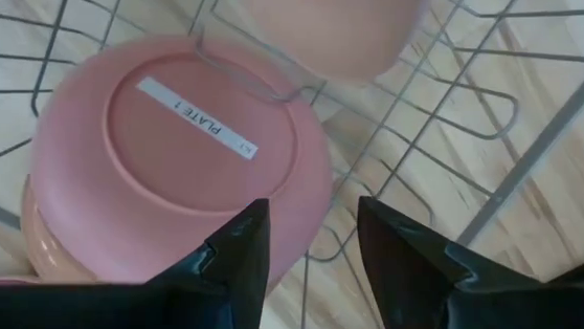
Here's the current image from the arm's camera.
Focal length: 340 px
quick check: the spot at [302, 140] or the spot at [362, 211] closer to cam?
That's the spot at [362, 211].

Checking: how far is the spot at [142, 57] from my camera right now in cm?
20.4 cm, roughly.

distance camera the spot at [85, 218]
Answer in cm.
About 16.4 cm.

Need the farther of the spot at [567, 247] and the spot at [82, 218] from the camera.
The spot at [567, 247], it's more distant.

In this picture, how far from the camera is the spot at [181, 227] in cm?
Maybe 17.6 cm.

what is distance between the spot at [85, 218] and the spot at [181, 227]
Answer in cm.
Around 4.7 cm, point to point.

